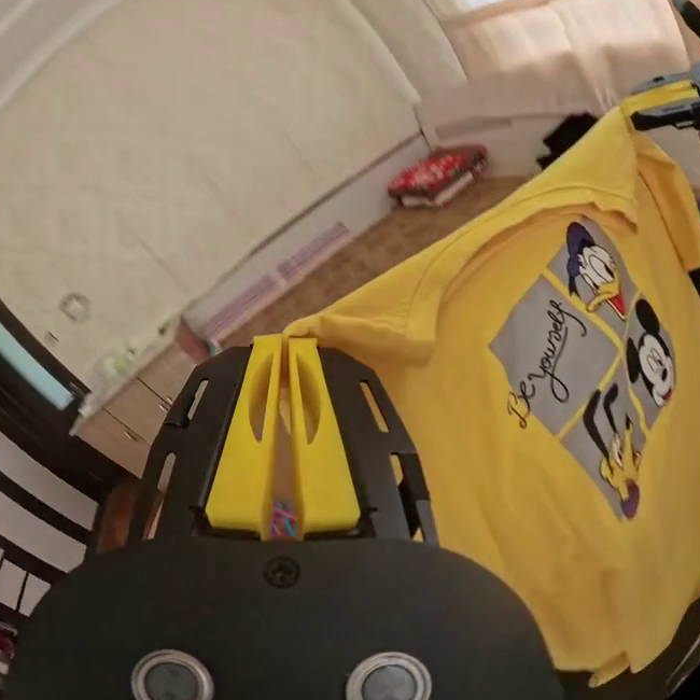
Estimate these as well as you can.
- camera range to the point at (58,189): 47.6 in
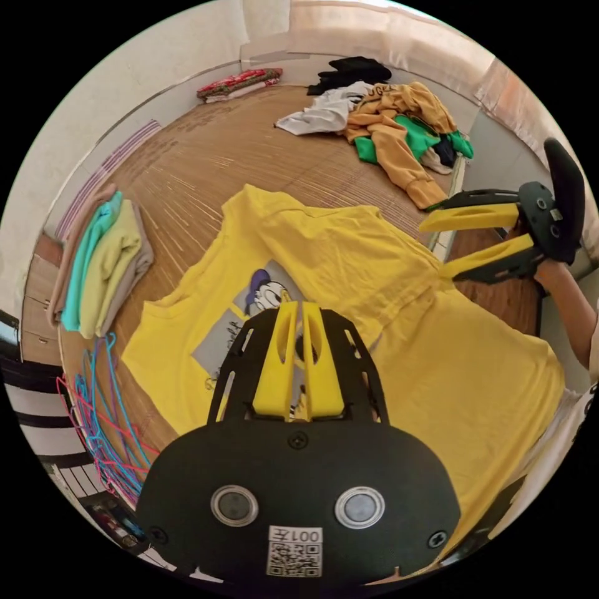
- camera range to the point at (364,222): 9.1 in
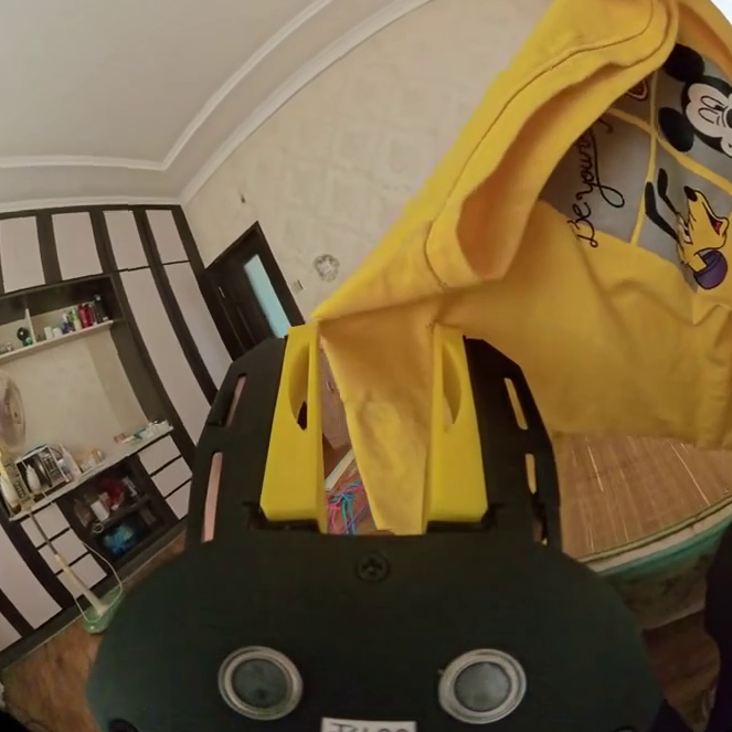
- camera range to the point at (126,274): 101.9 in
